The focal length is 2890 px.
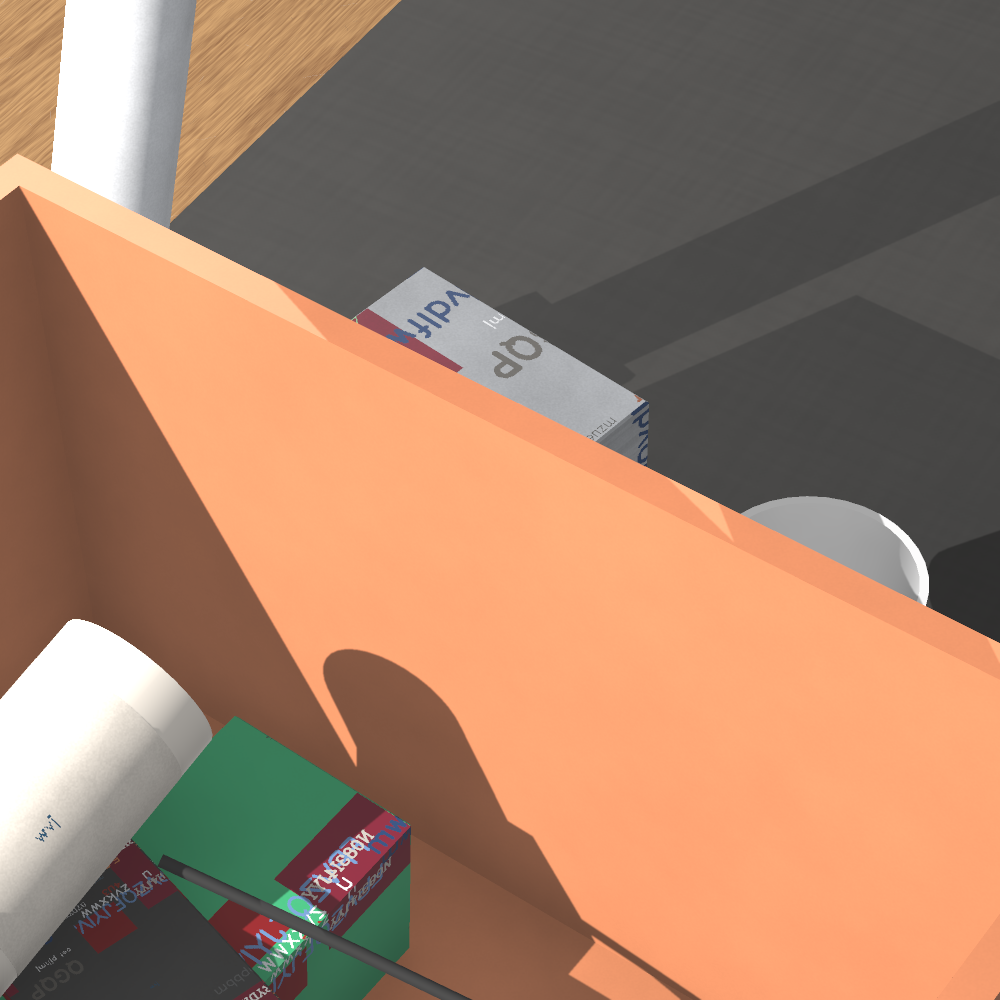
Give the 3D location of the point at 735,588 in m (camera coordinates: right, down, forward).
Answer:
(0.064, 0.024, 0.788)

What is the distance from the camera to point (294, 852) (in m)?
0.892

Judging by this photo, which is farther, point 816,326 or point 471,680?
point 816,326

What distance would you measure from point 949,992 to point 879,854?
0.146 metres

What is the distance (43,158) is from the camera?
8.234 feet

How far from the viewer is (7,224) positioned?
0.889m

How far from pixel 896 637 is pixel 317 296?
1.545ft

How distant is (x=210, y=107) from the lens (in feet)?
8.387

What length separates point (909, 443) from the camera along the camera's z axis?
3.657 ft

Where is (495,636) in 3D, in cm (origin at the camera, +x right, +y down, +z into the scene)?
(-0.1, 4.1, 87.6)

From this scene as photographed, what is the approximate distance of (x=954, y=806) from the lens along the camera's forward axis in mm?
787

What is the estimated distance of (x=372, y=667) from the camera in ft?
3.055

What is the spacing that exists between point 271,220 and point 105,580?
0.255 metres

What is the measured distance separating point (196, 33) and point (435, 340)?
1762 mm

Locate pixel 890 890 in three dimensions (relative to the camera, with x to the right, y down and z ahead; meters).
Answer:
(0.112, 0.112, 0.830)

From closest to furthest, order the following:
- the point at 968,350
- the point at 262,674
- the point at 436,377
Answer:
the point at 436,377, the point at 262,674, the point at 968,350

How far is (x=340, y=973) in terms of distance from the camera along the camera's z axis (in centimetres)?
90.9

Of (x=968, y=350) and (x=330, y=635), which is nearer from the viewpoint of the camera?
(x=330, y=635)

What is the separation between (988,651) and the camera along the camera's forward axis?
2.460 feet

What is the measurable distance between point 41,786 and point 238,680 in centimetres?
17.1

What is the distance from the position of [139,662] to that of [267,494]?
85 mm

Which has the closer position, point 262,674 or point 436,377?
point 436,377

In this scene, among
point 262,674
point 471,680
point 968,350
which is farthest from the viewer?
point 968,350
